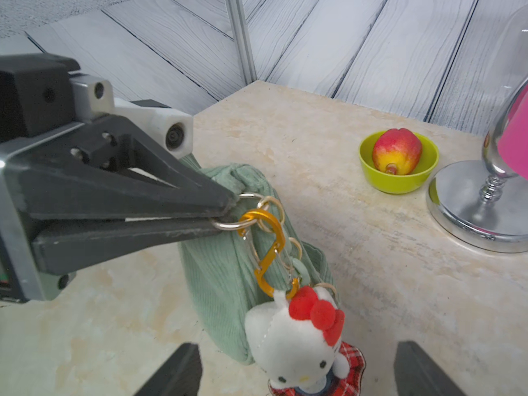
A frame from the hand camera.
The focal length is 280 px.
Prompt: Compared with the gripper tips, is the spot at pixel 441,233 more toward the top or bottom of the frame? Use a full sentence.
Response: The spot at pixel 441,233 is nearer the top of the frame than the gripper tips.

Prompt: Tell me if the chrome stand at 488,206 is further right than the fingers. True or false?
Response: True.

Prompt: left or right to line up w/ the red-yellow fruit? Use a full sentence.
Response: The lateral correction needed for the red-yellow fruit is to the right.

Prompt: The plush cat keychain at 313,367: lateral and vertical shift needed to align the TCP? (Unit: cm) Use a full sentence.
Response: Aligning the claw with the plush cat keychain at 313,367 in the gripper frame takes 0.7 cm right and 5.0 cm down.

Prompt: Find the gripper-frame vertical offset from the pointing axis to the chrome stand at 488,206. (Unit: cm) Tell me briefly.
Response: You'd move 8.6 cm down.

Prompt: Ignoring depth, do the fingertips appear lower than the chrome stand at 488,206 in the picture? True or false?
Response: True.

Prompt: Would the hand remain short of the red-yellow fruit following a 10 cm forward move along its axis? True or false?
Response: True.

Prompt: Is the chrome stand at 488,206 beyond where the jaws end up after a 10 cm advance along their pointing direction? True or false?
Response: True.

